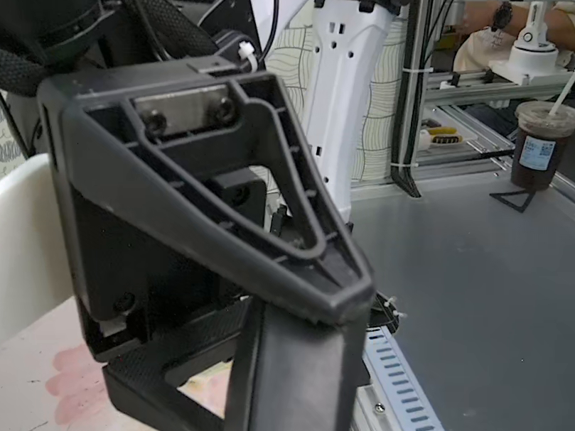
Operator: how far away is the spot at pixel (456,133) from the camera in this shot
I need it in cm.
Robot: I'd say 104.3 cm.
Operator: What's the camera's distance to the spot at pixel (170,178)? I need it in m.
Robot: The depth is 0.115 m.
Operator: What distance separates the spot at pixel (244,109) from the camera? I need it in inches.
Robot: 5.4 in.
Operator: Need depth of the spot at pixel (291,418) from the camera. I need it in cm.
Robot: Approximately 8.5 cm.
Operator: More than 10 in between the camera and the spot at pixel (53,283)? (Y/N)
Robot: N.
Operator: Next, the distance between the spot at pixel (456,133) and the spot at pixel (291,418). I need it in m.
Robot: Looks like 1.042 m.
